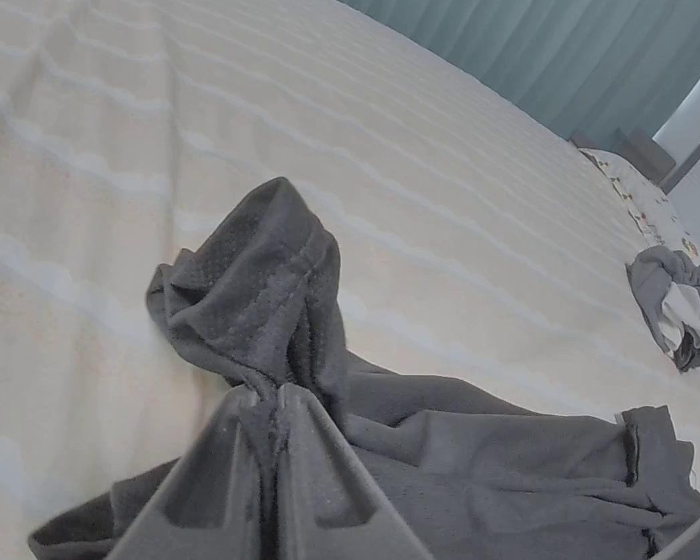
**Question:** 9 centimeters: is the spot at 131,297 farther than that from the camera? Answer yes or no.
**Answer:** yes

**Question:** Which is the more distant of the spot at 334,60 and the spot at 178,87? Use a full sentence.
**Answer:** Ranking the spot at 334,60 and the spot at 178,87 by depth, the farther comes out as the spot at 334,60.

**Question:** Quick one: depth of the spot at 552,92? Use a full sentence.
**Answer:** The spot at 552,92 appears at a camera distance of 136.5 centimeters.

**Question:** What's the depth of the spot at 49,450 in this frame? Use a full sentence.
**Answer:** The z-distance from the camera to the spot at 49,450 is 9.2 centimeters.

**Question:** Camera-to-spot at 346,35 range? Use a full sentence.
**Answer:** From where the picture was taken, the spot at 346,35 is about 62.9 centimeters away.

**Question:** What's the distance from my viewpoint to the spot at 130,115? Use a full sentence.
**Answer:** As far as I can tell, the spot at 130,115 is 19.5 centimeters from the camera.

